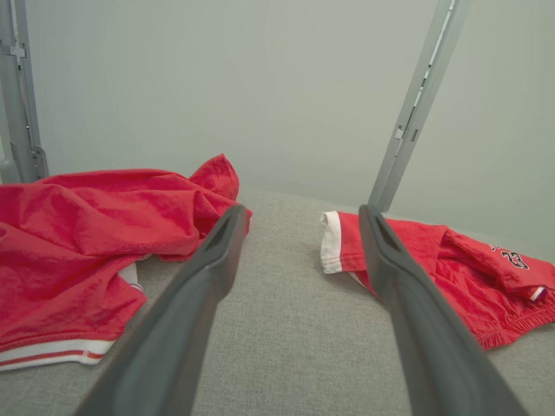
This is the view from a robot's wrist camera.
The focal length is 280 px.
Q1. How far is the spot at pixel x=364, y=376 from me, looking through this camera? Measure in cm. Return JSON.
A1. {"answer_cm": 23.9}

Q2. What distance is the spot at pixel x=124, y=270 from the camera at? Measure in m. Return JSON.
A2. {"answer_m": 0.265}

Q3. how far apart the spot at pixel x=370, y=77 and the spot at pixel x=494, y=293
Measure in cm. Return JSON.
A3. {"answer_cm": 57.8}

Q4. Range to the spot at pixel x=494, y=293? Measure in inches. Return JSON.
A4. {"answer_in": 13.0}

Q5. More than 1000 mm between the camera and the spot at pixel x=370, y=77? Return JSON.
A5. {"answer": false}

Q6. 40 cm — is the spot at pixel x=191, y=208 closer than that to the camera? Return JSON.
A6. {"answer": true}

